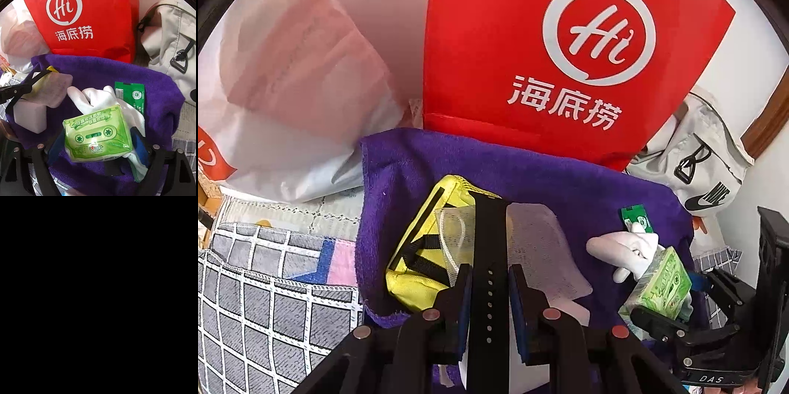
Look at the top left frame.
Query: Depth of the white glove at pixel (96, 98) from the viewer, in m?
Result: 0.118
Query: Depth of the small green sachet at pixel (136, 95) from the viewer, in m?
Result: 0.150
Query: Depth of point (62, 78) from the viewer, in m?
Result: 0.182
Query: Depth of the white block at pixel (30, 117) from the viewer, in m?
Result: 0.123
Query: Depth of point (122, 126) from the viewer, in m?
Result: 0.089
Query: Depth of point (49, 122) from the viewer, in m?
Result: 0.153
